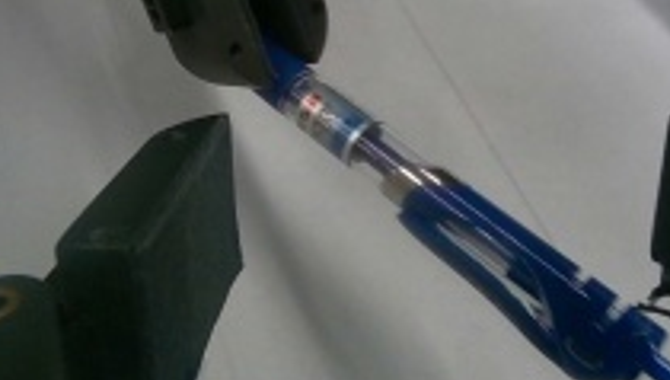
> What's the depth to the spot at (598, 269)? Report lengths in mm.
189 millimetres
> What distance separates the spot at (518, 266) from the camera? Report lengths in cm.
12.0 centimetres
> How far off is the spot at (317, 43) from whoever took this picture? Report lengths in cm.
15.2 centimetres
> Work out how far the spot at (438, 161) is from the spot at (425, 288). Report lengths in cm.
4.0 centimetres
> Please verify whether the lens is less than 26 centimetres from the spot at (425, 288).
yes
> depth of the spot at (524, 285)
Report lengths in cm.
11.9 centimetres
